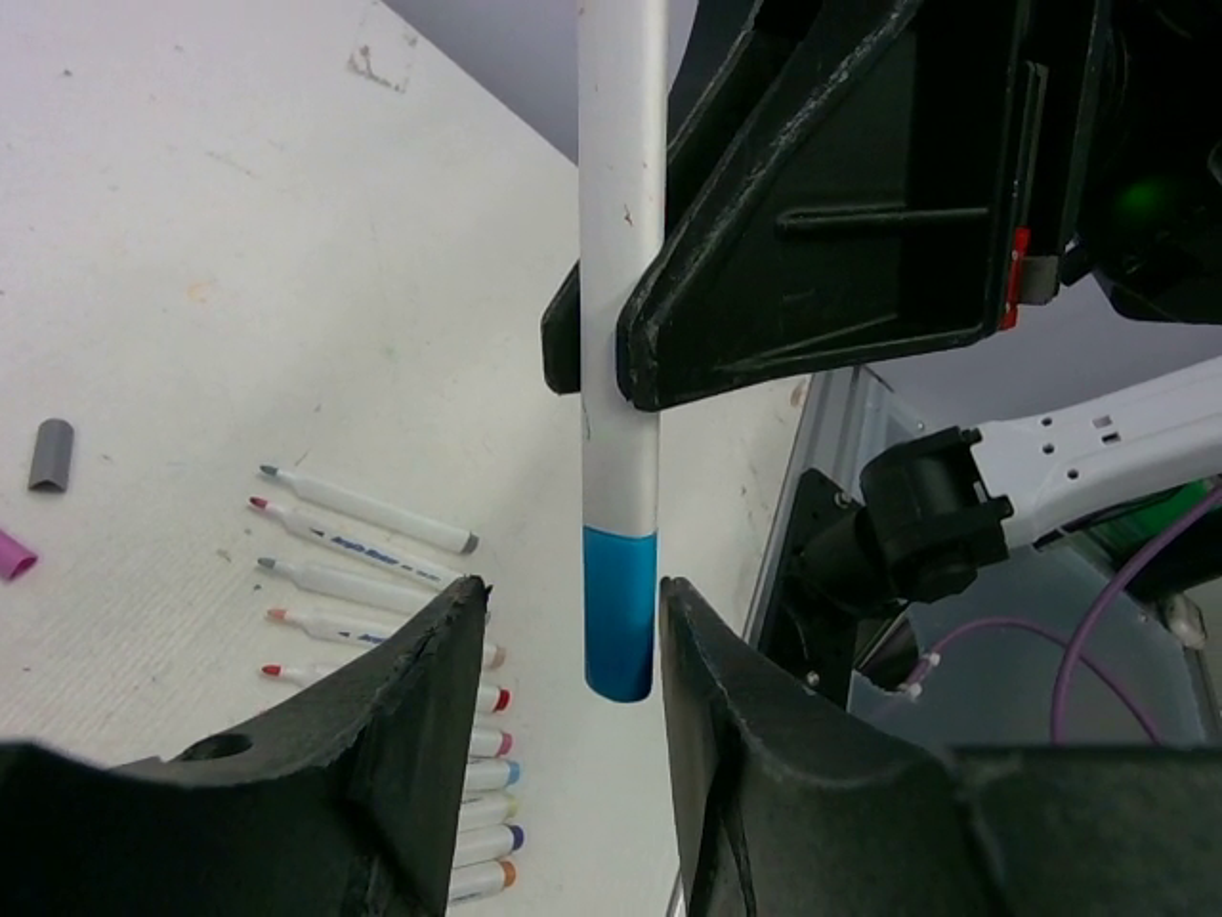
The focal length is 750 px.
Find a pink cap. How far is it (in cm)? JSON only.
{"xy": [20, 558], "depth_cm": 28.2}
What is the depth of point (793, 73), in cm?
11.5
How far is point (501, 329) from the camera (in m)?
0.498
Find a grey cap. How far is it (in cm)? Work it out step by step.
Position in the image: (52, 447)
Edge pixels: (47, 492), (56, 419)
Size in the image = √((56 − 47)² + (492 − 419)²) = 74 px
Real size ≈ 3.1 cm
Depth = focal length × real size ÷ size in the image = 750 × 3.1 ÷ 74 = 31.4 cm
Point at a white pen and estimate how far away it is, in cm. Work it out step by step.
Position in the image: (337, 497)
Edge pixels: (262, 472), (475, 547)
Size in the image = √((475 − 262)² + (547 − 472)²) = 226 px
Real size ≈ 11.1 cm
Depth = focal length × real size ÷ size in the image = 750 × 11.1 ÷ 226 = 36.8 cm
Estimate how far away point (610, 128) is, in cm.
10.1
